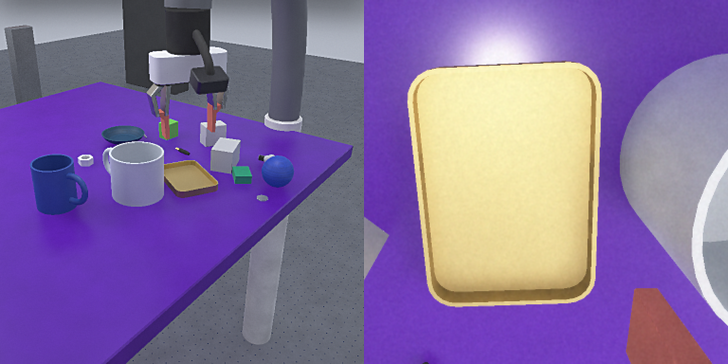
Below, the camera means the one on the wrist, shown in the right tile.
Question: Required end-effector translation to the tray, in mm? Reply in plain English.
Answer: It's 8 mm to the right, 11 mm up and 86 mm forward.

